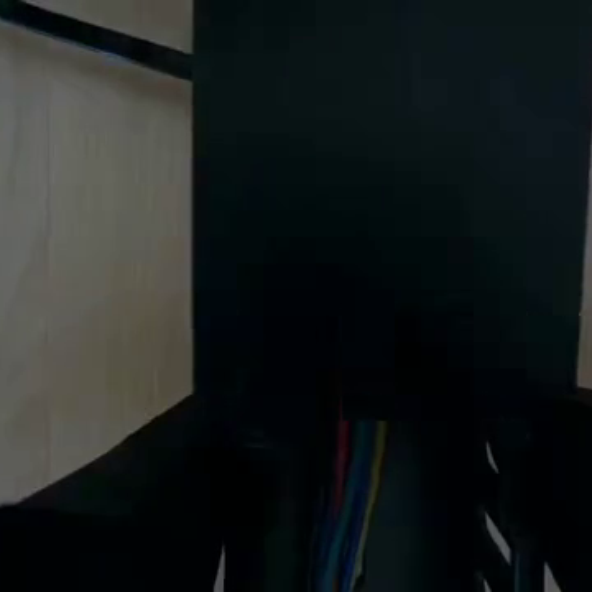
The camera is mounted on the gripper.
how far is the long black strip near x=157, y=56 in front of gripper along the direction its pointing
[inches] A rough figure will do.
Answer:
In the gripper's forward direction, the gap from the tips to the long black strip near x=157, y=56 measures 1 inch.
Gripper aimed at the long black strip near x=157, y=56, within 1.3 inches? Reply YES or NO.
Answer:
NO
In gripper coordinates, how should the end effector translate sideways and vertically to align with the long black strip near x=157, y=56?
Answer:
To center the long black strip near x=157, y=56 on the tool axis, the gripper moves 1.8 inches left and 2.6 inches up.
